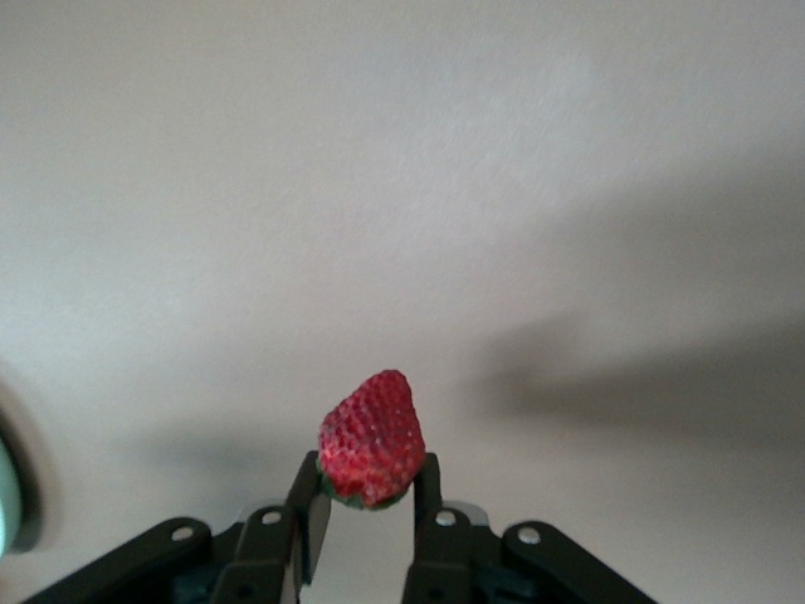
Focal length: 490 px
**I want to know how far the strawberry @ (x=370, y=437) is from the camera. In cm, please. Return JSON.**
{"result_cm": 13.6}

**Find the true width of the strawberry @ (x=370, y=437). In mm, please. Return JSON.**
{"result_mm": 30}

